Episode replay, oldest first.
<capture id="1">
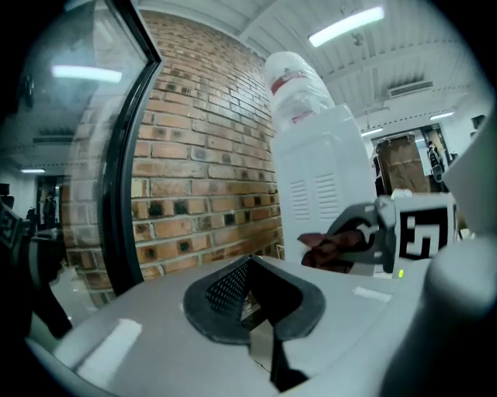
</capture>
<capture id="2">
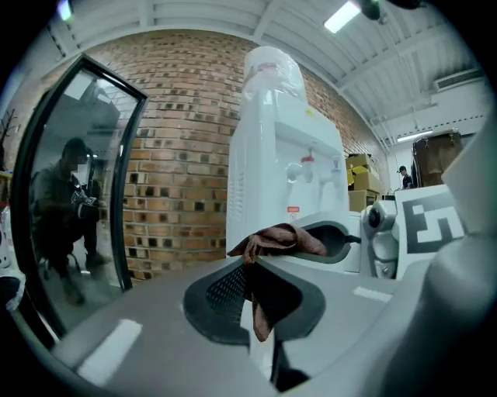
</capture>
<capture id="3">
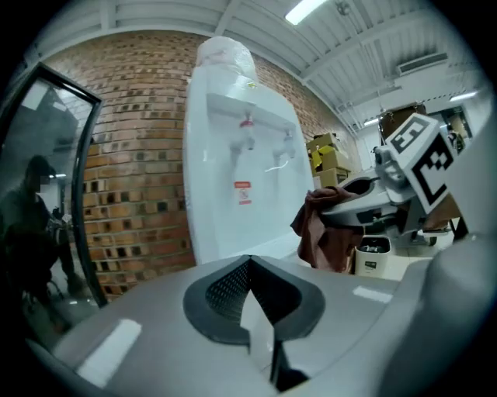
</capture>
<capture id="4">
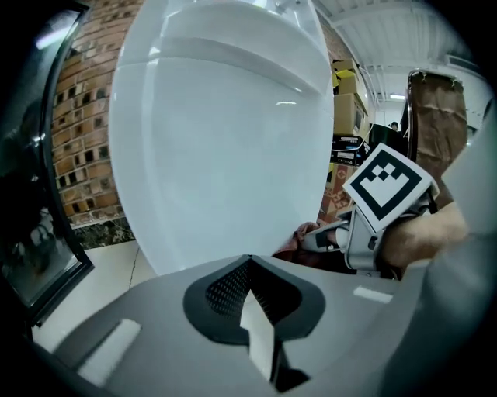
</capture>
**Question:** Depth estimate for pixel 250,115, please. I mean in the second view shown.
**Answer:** about 23.4cm

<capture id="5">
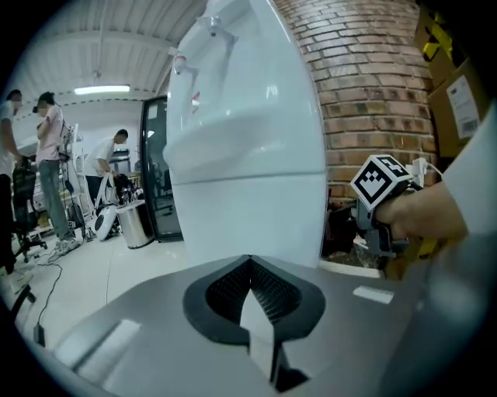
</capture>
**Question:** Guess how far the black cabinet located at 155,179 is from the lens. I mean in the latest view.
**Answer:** about 64.6cm

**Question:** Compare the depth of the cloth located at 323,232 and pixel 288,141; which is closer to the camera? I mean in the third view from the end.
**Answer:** the cloth located at 323,232

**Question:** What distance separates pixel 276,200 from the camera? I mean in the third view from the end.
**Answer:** about 24.9cm

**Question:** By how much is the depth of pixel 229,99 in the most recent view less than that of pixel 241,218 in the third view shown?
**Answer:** 6.8cm

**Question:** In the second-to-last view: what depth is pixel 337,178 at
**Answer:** about 41.0cm

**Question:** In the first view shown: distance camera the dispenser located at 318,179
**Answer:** about 27.9cm

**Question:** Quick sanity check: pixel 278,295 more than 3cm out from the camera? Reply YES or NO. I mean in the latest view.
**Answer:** YES

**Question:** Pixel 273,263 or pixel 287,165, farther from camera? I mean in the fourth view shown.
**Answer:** pixel 287,165

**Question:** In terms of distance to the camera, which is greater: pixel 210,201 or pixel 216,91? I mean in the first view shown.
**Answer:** pixel 216,91

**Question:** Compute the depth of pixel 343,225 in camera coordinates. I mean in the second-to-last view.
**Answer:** about 10.5cm

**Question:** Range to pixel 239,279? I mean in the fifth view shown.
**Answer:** about 8.6cm

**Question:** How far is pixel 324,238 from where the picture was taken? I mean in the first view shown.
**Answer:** about 17.2cm

